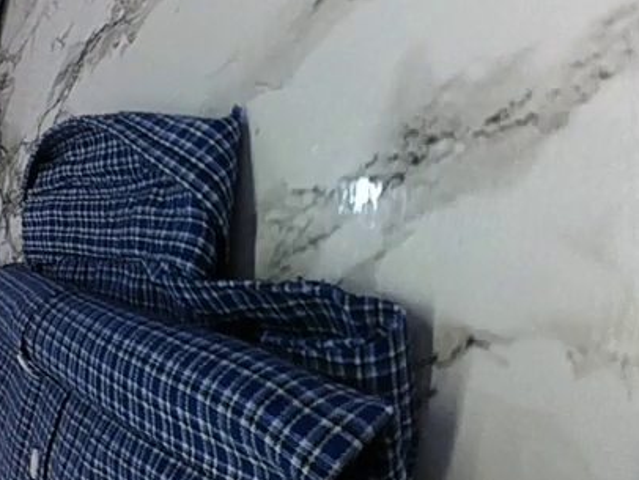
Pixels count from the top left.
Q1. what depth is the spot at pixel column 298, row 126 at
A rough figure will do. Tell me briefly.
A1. Roughly 0.15 metres from the viewpoint.

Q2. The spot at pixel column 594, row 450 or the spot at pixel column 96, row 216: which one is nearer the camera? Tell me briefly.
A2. The spot at pixel column 594, row 450, it seems.

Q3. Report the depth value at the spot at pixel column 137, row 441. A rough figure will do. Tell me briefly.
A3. Somewhere near 0.14 metres.

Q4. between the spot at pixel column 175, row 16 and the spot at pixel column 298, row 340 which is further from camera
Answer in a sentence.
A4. I think the spot at pixel column 175, row 16.

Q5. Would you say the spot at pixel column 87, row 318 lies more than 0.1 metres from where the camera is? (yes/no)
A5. Yes.

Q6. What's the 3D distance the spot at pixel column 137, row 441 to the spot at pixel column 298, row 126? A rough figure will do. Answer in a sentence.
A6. That's roughly 0.10 metres.

